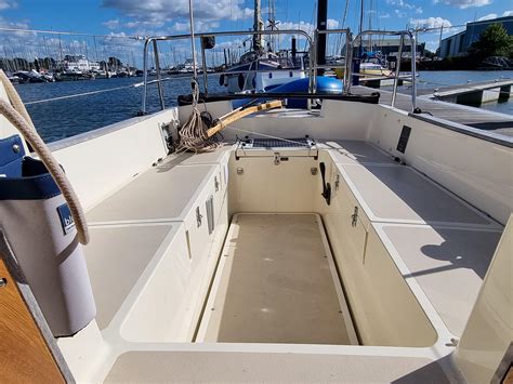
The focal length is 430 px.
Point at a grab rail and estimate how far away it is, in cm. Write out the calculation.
Location: (398, 60)
Edge pixels: (384, 30), (416, 108)
Apparent size = sqrt((416 - 384)^2 + (108 - 30)^2) = 84 px
Physical size: about 59.9 cm
Depth = focal length * physical size / apparent size = 430 * 59.9 / 84 = 306.6 cm
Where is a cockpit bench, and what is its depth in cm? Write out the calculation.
Location: (407, 234)
Edge pixels: (327, 143), (472, 305)
Apparent size = sqrt((472 - 327)^2 + (305 - 143)^2) = 217 px
Physical size: about 99.7 cm
Depth = focal length * physical size / apparent size = 430 * 99.7 / 217 = 197.6 cm
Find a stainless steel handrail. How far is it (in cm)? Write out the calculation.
Location: (212, 34)
Edge pixels: (143, 64), (312, 42)
Apparent size = sqrt((312 - 143)^2 + (64 - 42)^2) = 170 px
Physical size: about 128.7 cm
Depth = focal length * physical size / apparent size = 430 * 128.7 / 170 = 325.5 cm
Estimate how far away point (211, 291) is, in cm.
231.2
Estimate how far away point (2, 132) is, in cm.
128.8
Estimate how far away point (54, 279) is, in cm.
119.7
